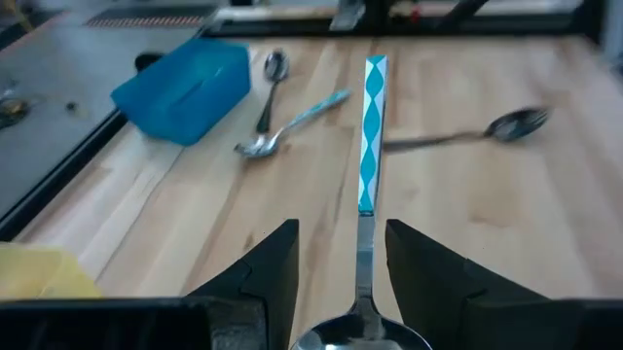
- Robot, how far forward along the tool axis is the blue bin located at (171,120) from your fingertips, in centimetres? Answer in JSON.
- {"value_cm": 30.6}
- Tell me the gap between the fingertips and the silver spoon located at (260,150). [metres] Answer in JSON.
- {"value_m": 0.305}
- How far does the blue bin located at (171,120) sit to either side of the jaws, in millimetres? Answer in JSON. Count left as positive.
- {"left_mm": 193}
